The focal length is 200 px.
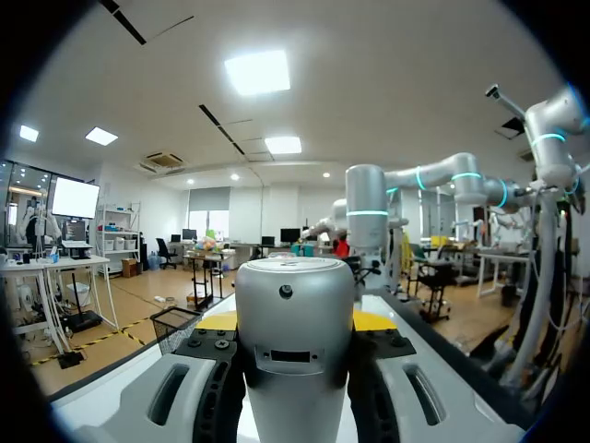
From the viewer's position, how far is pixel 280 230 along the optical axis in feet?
15.930

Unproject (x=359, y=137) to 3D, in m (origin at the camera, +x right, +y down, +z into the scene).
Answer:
(1.005, -1.531, 2.951)

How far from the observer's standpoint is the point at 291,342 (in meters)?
0.065

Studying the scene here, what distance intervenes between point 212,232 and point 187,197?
12.633 feet

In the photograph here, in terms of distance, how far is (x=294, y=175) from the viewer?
4.785 metres

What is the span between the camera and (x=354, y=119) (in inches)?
94.57

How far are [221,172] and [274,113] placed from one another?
254.0cm

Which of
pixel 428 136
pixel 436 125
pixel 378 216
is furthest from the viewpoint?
pixel 428 136

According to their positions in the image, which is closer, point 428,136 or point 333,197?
point 428,136

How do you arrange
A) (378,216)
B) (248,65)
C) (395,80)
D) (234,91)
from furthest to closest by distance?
(234,91)
(395,80)
(248,65)
(378,216)

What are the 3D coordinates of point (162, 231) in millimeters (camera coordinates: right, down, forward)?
(-3844, 77, 4514)

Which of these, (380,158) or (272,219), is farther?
(272,219)

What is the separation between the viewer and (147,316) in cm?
162.7

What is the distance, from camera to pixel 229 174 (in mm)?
4513

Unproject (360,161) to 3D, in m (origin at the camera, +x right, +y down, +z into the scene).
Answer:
(1.319, -1.451, 3.892)

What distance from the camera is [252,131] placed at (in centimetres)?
277.3

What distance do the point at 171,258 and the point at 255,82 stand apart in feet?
16.302

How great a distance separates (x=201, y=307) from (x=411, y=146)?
4254 millimetres

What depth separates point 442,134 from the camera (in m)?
2.281

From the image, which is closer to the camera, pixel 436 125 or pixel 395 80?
pixel 395 80

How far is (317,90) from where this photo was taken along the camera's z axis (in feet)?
6.051

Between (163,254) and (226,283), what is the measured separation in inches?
89.67

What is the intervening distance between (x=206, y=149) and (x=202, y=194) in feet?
7.012
